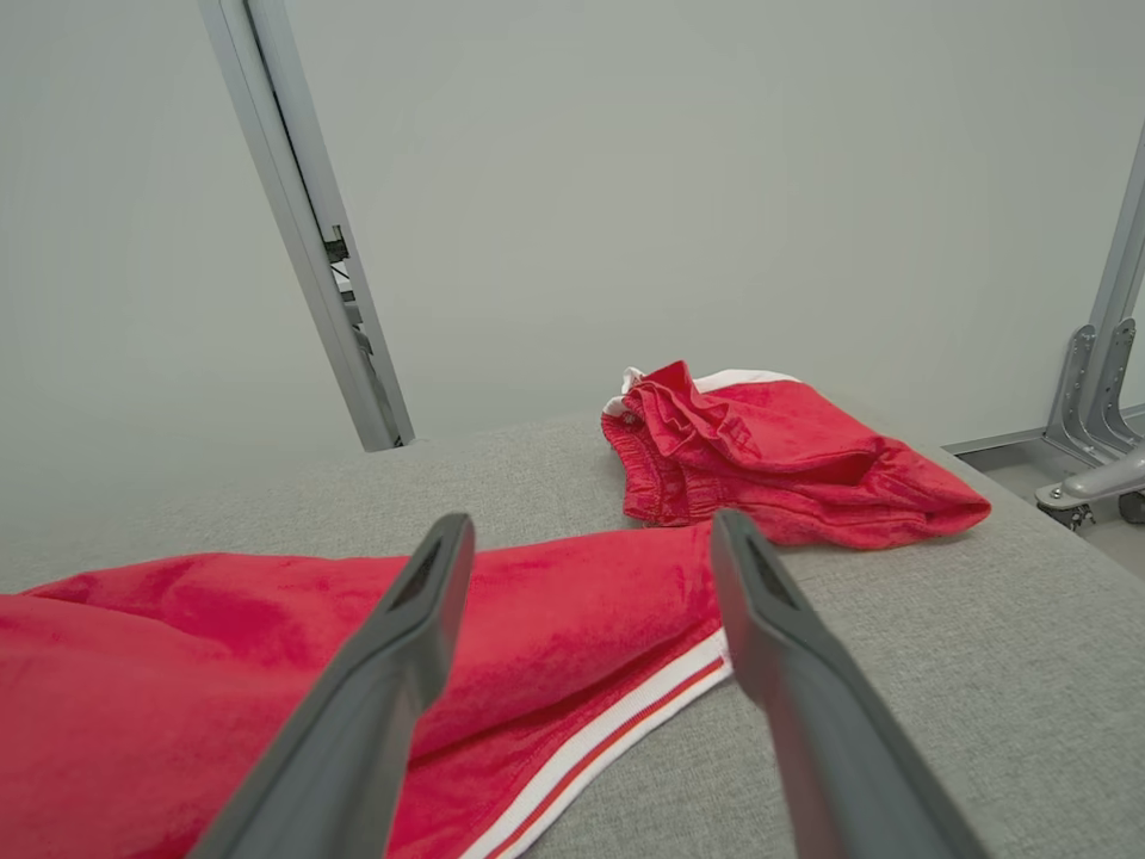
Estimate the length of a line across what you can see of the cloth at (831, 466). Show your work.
Physical size ≈ 19.0 cm
Endpoints: (604, 430), (971, 489)
Apparent size = √((971 − 604)² + (489 − 430)²) = 372 px
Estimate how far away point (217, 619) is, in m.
0.248
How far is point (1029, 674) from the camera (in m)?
0.202
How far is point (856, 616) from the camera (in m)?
0.240
